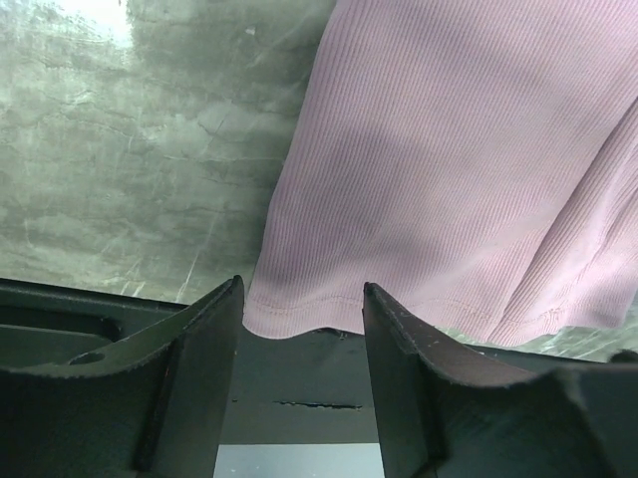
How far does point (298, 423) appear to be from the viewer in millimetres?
258

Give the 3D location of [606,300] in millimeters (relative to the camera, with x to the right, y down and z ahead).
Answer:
(158, 32, 211)

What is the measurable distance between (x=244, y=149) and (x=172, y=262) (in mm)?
59

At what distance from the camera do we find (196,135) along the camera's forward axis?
0.127m

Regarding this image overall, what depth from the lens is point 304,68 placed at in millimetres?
120

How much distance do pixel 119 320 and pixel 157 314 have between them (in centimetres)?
1.6

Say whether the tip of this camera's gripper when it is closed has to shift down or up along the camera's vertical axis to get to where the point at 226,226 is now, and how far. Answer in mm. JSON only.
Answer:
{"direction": "up", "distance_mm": 24}

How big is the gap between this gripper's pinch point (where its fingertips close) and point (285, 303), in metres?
0.029

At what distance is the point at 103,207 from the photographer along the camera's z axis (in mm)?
137

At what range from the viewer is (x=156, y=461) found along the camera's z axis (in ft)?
0.248

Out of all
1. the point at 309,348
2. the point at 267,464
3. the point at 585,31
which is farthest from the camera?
the point at 267,464

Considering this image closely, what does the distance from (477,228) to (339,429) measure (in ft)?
0.597

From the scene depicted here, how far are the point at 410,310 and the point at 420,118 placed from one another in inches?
4.05

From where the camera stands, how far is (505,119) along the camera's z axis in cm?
14.4

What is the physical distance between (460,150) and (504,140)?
0.061 ft

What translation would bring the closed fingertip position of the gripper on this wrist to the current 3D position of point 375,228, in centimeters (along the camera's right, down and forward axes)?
(3.0, -2.3, 1.4)

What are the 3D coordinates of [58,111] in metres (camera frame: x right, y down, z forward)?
(-0.077, -0.039, 0.114)

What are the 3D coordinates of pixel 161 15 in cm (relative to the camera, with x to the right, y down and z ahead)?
(-4.2, -6.1, 10.4)

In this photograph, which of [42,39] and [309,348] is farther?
[309,348]

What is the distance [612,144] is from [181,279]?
189 millimetres

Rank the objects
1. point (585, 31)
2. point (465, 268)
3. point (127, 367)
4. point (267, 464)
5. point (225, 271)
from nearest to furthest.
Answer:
point (127, 367) < point (585, 31) < point (225, 271) < point (465, 268) < point (267, 464)

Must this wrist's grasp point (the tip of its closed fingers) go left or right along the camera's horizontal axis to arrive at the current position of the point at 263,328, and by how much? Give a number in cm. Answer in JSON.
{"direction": "left", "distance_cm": 1.9}

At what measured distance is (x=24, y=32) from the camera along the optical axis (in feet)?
0.331

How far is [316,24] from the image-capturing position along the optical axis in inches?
4.43

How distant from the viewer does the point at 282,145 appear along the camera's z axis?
135mm

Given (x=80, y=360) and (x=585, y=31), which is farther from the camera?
(x=585, y=31)

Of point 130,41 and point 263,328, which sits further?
point 263,328
